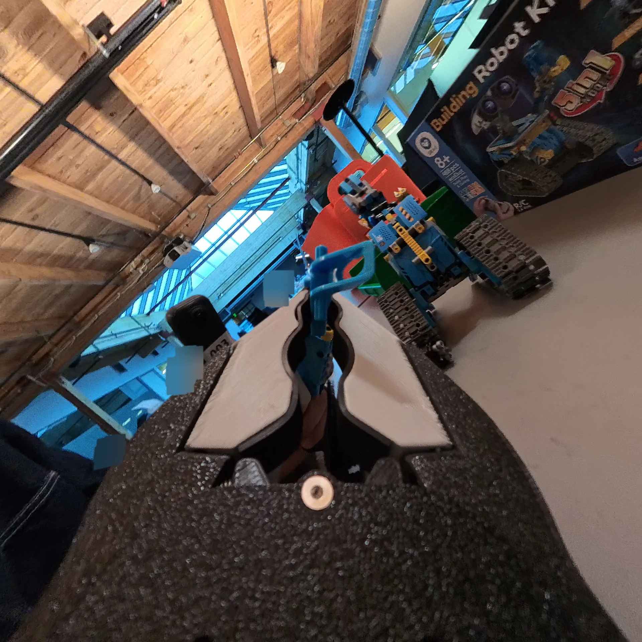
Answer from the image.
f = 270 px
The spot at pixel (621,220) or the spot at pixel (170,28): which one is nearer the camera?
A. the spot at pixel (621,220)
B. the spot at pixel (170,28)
A
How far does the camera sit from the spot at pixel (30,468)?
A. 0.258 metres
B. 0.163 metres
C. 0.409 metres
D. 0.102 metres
A
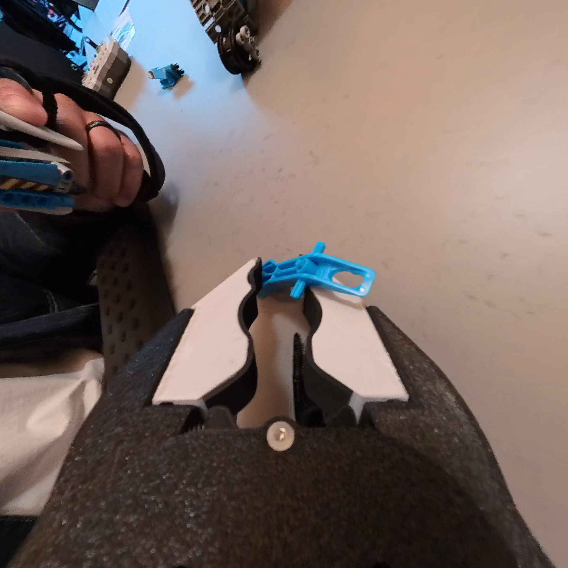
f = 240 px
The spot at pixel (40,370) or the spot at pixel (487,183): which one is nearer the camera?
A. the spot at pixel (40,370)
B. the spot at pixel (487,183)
B
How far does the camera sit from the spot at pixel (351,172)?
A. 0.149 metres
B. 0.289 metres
A
